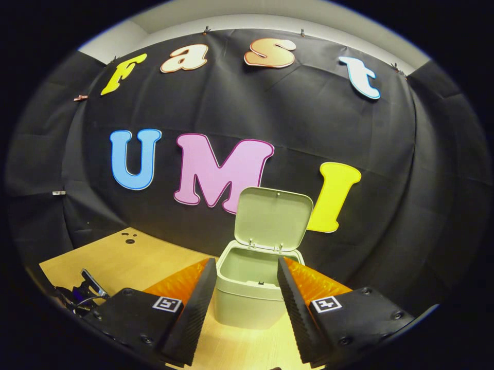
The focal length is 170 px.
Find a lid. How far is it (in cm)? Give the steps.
Pixel: (273, 214)
Edge pixels: (236, 213), (307, 225)
Span in the image = sqrt((307 - 236)**2 + (225 - 213)**2) = 72 px
True span ~ 18.7 cm
Depth = focal length * true span / span in the image = 170 * 18.7 / 72 = 44.2 cm
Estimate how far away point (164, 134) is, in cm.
52.5
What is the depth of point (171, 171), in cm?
56.8
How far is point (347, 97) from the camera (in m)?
0.409
